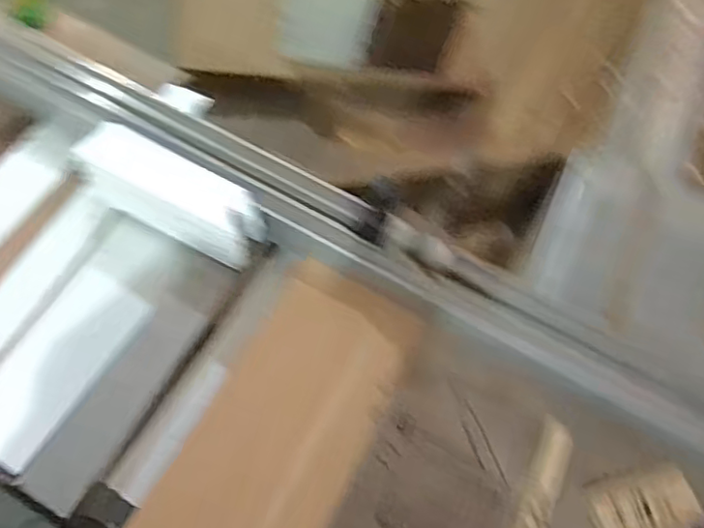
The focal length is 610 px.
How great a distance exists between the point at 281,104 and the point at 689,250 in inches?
52.77

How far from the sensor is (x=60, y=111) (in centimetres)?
82.9

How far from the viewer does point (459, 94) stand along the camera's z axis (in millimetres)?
2047

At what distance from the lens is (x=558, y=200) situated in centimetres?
105.4

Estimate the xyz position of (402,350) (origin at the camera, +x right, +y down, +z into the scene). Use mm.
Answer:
(58, 105, 755)

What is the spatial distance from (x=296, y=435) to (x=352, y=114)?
4.896ft

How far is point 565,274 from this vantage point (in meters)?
0.960

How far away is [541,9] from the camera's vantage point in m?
2.372

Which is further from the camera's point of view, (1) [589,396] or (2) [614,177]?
(2) [614,177]

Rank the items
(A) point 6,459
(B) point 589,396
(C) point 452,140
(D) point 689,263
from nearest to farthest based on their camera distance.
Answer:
(A) point 6,459 < (B) point 589,396 < (D) point 689,263 < (C) point 452,140

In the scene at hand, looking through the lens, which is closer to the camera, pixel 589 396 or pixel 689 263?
pixel 589 396

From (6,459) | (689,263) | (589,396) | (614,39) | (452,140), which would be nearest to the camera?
(6,459)

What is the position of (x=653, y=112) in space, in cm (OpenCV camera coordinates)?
(56.6, -29.0, 126.9)

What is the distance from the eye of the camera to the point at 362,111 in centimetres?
203.1

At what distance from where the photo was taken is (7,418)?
672 millimetres

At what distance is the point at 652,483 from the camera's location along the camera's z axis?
29.20 inches

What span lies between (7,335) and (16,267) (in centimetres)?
9.5

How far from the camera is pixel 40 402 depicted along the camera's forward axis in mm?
692

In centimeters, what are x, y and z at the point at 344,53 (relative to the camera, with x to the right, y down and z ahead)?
(-3.4, -70.6, 207.0)

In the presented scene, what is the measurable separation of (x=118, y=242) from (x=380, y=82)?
4.798 ft

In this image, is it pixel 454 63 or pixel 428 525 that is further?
pixel 454 63

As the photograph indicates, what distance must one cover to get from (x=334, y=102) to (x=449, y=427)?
1508 millimetres

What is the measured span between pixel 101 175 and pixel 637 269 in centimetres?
80.2
